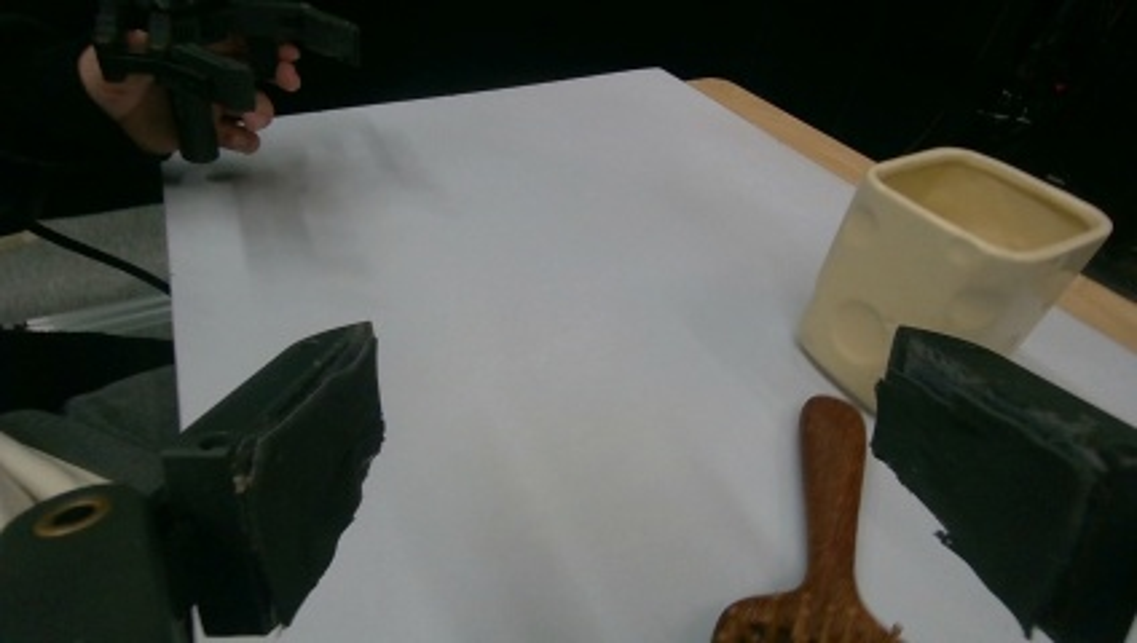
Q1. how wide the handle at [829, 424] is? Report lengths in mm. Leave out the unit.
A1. 22

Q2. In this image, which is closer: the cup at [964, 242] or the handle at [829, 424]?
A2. cup

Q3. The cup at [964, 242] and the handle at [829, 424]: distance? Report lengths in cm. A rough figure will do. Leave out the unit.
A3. 10

